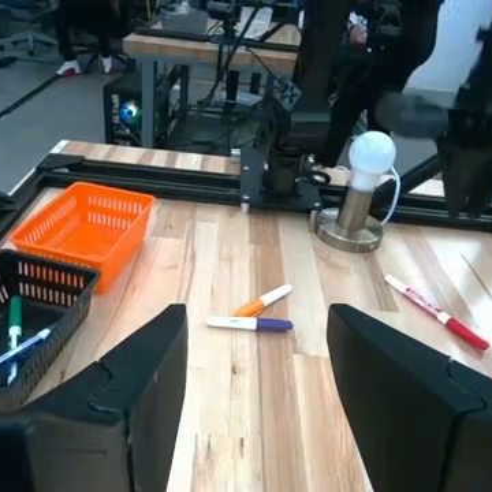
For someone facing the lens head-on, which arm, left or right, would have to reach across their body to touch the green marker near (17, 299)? left
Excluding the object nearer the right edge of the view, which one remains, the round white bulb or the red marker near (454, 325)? the round white bulb
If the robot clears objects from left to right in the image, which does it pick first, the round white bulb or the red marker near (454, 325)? the round white bulb
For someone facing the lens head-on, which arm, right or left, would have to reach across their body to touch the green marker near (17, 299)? left
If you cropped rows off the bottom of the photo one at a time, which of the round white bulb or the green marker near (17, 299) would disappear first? the green marker
